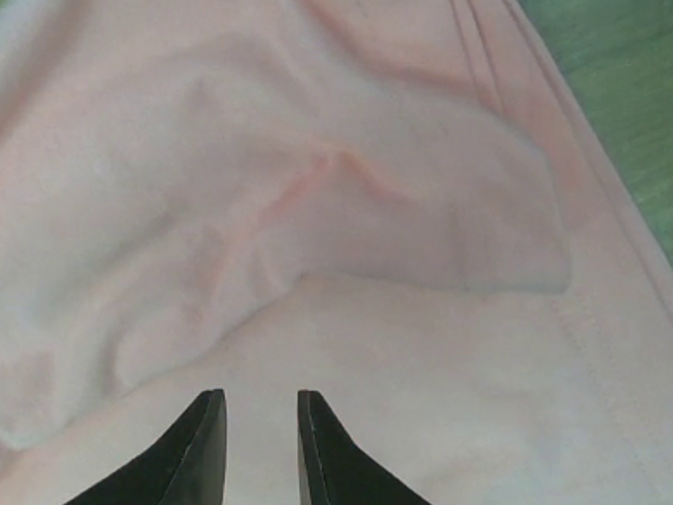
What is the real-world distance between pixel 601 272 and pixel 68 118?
0.504ft

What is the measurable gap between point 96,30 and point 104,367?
0.104 meters

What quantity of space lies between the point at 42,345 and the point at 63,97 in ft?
0.267

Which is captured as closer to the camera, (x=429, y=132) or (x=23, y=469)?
(x=429, y=132)

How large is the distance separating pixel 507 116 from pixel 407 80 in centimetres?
2.7

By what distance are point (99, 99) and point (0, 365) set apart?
100mm

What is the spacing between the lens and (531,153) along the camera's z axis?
181 mm

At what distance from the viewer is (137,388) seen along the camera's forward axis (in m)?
0.218

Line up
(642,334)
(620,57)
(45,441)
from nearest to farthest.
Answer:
(620,57)
(642,334)
(45,441)

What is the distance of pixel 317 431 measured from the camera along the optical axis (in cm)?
11.4

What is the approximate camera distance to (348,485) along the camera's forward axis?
89 millimetres

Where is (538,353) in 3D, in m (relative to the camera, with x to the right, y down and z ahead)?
(0.058, 0.030, 0.199)

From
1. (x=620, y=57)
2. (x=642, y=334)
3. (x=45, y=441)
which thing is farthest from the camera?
(x=45, y=441)

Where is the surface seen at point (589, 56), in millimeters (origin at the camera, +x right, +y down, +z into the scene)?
(61, -47, 173)

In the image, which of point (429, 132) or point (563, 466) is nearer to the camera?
point (429, 132)

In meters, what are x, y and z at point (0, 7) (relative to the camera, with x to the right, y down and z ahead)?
(-0.091, -0.066, 0.182)

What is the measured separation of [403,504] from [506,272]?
0.390 ft

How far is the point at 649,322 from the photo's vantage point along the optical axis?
19.2 cm

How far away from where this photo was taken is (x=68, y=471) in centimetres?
23.2

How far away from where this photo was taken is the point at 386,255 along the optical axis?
0.637ft

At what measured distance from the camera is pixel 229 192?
7.59 inches

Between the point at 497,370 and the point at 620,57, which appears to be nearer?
the point at 620,57

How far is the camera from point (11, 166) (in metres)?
0.197
